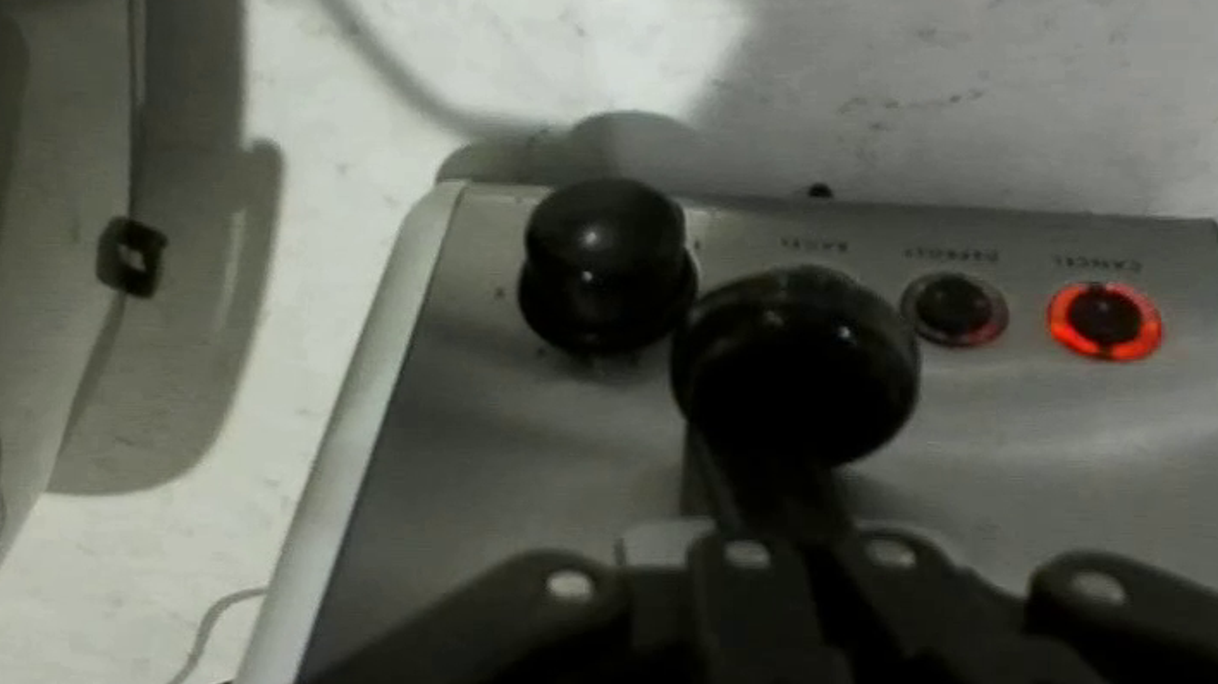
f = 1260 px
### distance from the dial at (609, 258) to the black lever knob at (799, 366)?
roughly 4.4 centimeters

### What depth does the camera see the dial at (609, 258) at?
roughly 19.8 centimeters

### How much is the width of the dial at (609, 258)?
roughly 2.8 centimeters

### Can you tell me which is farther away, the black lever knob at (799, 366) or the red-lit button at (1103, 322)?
the red-lit button

